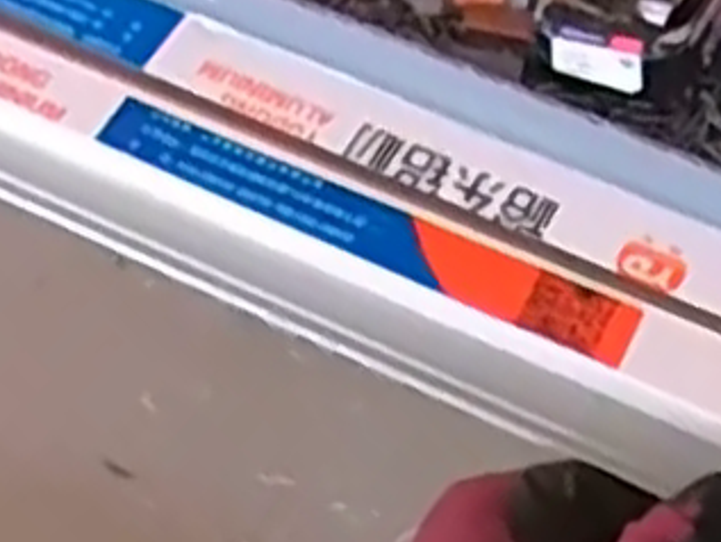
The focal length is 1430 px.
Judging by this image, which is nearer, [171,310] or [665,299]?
[665,299]

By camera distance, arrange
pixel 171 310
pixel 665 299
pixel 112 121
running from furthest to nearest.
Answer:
pixel 171 310, pixel 112 121, pixel 665 299

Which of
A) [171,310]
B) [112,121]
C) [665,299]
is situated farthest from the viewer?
[171,310]

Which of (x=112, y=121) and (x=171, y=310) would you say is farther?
(x=171, y=310)

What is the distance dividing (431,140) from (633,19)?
60.1cm

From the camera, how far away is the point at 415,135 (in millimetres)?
390

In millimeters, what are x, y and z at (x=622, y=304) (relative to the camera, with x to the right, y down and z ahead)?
(66, 8, 358)

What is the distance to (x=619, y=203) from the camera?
0.372 m

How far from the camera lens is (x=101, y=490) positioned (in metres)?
1.504

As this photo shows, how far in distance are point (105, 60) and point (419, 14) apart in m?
0.676

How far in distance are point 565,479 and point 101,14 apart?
0.189 meters

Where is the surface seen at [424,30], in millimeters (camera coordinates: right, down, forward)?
(47, -178, 1056)

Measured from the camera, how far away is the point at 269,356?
1543 mm

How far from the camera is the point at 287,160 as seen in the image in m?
0.388

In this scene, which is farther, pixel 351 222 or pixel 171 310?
pixel 171 310

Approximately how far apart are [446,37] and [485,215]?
68.4 centimetres

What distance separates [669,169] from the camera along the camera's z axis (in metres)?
0.957

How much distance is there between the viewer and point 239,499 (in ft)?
5.041

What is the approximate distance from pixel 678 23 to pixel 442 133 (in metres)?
0.603

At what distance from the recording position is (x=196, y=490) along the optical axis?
5.032ft

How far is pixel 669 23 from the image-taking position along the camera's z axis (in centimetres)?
94.9

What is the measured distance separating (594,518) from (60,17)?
0.684 feet

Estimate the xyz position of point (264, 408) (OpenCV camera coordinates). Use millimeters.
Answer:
(-101, 146, 1545)
